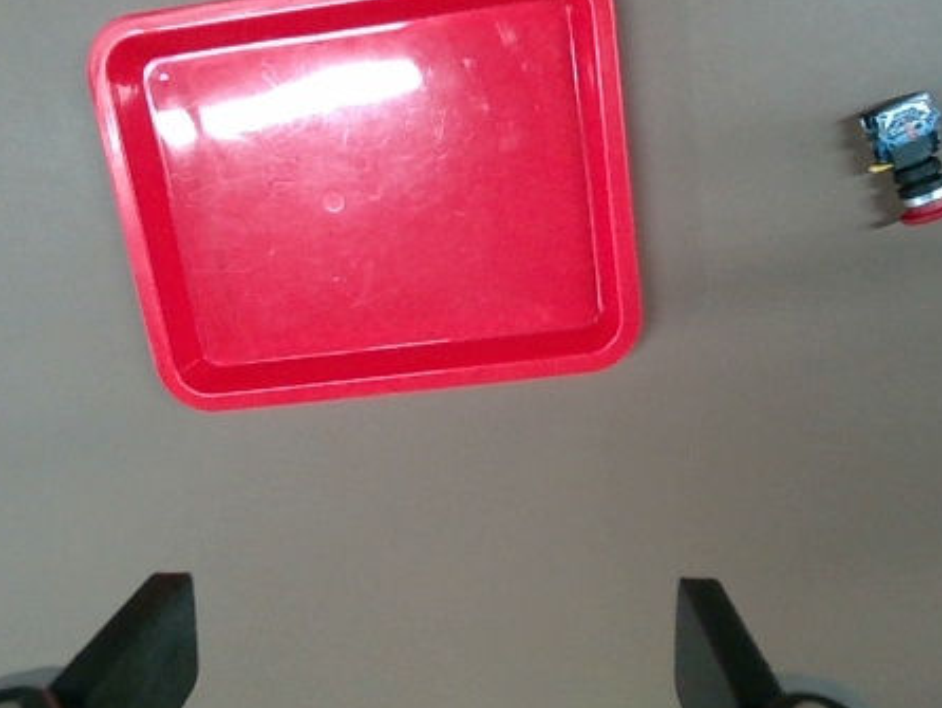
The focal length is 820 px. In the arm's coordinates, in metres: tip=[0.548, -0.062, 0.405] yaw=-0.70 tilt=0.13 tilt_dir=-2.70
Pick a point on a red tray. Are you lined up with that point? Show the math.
Red tray: pixel (370, 172)
Where the gripper would land: (505, 285)
Gap right in the picture ≈ -0.090 m
Gap up in the picture ≈ 0.079 m
Picture right, in the arm's axes = (cos(yaw), sin(yaw)) = (cos(-0.70), sin(-0.70)) = (0.765, -0.644)
Picture up, in the arm's axes = (-sin(yaw), cos(yaw)) = (0.644, 0.765)
Move = gap right × picture right + gap up × picture up = -0.090 × (0.765, -0.644) + 0.079 × (0.644, 0.765) = (-0.018, 0.118) m
Target = tip + move = (0.548, -0.062) + (-0.018, 0.118) = (0.530, 0.056) m
Distance to move = √((-0.018)² + 0.118²) = 0.119 m
Lined up (within 0.02 m)? 0.119 ≥ 0.02, so no
